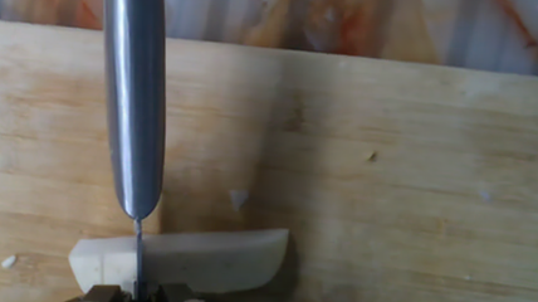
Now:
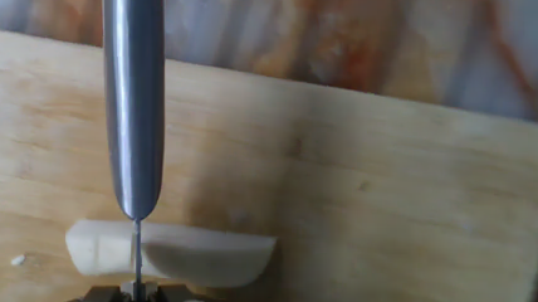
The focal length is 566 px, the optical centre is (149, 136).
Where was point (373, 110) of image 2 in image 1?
[374, 74]
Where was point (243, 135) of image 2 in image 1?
[238, 110]
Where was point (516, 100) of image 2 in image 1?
[521, 55]
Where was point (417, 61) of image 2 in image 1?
[416, 21]
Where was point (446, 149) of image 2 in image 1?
[454, 110]
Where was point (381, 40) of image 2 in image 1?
[376, 2]
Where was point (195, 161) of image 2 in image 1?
[190, 142]
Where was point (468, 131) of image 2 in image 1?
[475, 89]
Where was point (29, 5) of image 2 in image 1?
out of view
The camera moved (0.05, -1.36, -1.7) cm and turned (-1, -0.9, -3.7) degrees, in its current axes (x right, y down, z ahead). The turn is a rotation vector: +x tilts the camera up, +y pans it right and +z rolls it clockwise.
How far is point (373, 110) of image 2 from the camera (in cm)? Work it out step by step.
Same point in image 1: (374, 74)
Lens distortion: small
With the camera's turn undone = (374, 74) rotated by (1, 0.9, 3.7) degrees = (389, 79)
Disparity in y = 79 - 110 = -31 px
Pixels from centre = 79 - 136 = -57 px
Depth = (focal length * move down - pixels from centre * move ahead) / disparity = (566 * (-1.36) - (-57) * (-1.7)) / (-31) = (-769.76 - 96.9) / (-31) = -866.66 / (-31) = 28.0 cm
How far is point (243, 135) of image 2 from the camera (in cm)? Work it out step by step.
Same point in image 1: (238, 110)
Lens distortion: small
With the camera's turn undone = (238, 110) rotated by (1, 0.9, 3.7) degrees = (249, 106)
Disparity in y = 106 - 135 = -29 px
Pixels from centre = 106 - 136 = -30 px
Depth = (focal length * move down - pixels from centre * move ahead) / disparity = (566 * (-1.36) - (-30) * (-1.7)) / (-29) = (-769.76 - 51) / (-29) = -820.76 / (-29) = 28.3 cm
